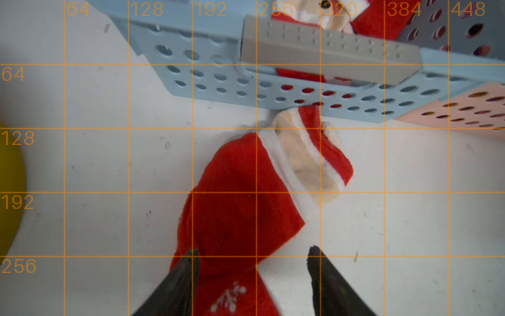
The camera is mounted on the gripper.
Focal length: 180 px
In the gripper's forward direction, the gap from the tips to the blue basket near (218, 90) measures 7.4 cm.
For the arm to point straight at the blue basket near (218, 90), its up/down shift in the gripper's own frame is 6.8 cm up.
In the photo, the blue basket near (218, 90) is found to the left of the gripper.
